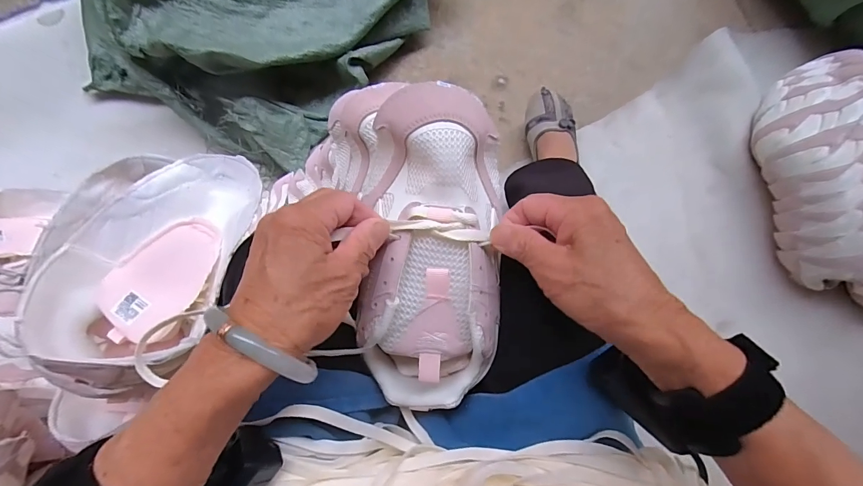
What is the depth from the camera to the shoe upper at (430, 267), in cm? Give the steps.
Opposite edges: (436, 82), (424, 410)
Real size across the view ≈ 24.0 cm
Size in the image = √((436 - 424)² + (410 - 82)²) = 328 px
Focal length ≈ 390 px
Depth = focal length · real size / size in the image = 390 · 24.0 / 328 = 28.5 cm
